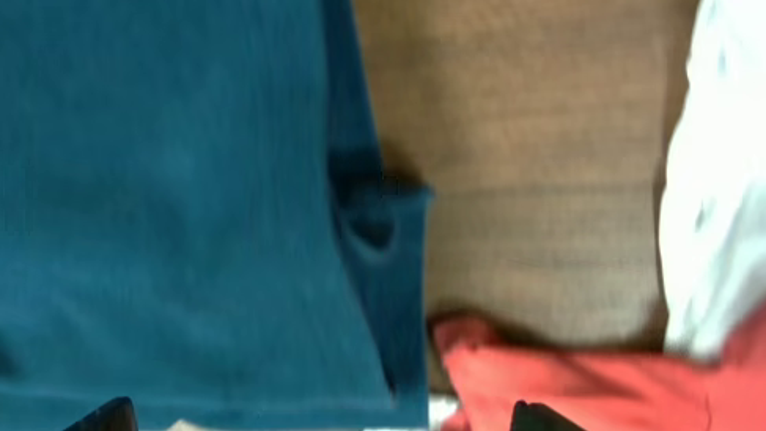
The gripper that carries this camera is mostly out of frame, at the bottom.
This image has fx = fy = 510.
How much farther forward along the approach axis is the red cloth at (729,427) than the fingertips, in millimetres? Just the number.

57

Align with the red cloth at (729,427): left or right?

right

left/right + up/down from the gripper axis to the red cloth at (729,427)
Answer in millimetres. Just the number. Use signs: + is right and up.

[132, -57]

